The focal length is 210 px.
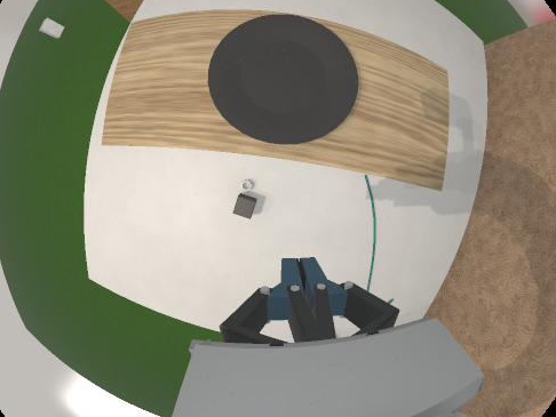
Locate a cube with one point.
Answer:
[245, 206]

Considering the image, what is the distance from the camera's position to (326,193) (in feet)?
1.071

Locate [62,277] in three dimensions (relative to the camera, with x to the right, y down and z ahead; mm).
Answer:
(-2297, 745, 1333)

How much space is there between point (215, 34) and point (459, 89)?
502mm

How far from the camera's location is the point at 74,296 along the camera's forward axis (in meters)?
1.384

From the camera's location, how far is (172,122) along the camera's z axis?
0.947 feet

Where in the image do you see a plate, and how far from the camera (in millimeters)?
[283,79], 280 millimeters

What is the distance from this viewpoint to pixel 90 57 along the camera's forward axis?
36.71 inches

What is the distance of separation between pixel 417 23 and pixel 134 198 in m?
0.669

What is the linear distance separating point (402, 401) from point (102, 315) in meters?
2.521

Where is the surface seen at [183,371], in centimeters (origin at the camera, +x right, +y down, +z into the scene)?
(-97.6, 172.0, 160.2)

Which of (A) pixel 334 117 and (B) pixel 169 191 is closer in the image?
(A) pixel 334 117

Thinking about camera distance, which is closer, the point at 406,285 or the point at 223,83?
the point at 223,83

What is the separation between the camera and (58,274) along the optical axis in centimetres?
132.6

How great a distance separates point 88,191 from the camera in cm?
30.4

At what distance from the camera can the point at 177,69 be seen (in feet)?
0.882

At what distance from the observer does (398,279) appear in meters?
0.371

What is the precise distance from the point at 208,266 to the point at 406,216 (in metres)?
0.367

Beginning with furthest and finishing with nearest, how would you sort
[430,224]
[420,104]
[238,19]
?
[430,224] > [420,104] > [238,19]
